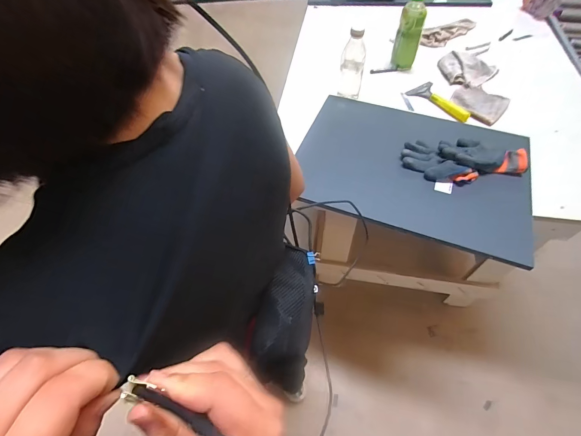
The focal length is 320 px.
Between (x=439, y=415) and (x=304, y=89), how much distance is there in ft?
4.313

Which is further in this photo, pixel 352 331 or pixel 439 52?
pixel 352 331

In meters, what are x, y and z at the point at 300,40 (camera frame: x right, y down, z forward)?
(0.043, -0.755, 1.344)

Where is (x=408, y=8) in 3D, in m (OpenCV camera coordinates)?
(0.395, -0.699, 1.058)

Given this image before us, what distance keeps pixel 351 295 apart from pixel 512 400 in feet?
2.233

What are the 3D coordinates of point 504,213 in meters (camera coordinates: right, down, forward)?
(0.529, -0.010, 0.783)

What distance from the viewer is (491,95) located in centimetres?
106.4

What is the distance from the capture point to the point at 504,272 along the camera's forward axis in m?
1.232

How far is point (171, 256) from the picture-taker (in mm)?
209

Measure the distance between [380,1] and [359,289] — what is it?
4.474ft

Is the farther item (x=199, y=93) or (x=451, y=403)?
(x=451, y=403)

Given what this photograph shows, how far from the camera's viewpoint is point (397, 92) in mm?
1104

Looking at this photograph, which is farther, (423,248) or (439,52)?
(423,248)

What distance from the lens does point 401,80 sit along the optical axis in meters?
1.140

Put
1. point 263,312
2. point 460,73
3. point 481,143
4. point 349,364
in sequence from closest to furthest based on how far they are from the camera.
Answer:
point 263,312
point 481,143
point 460,73
point 349,364

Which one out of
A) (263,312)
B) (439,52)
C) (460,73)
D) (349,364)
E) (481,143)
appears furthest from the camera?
(349,364)

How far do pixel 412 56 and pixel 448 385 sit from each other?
124.4 cm

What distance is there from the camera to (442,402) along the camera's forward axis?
1.220 meters

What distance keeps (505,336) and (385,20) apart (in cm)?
140.1

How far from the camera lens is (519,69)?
116.8cm

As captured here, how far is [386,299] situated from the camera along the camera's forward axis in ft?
4.740

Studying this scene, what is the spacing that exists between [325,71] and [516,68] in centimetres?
70.5

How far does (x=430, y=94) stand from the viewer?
3.495ft
